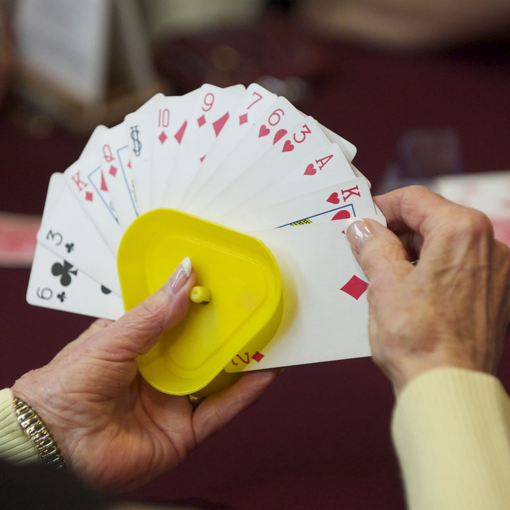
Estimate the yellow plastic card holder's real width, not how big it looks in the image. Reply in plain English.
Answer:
Roughly 87 millimetres.
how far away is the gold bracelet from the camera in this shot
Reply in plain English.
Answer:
Approximately 470 millimetres.
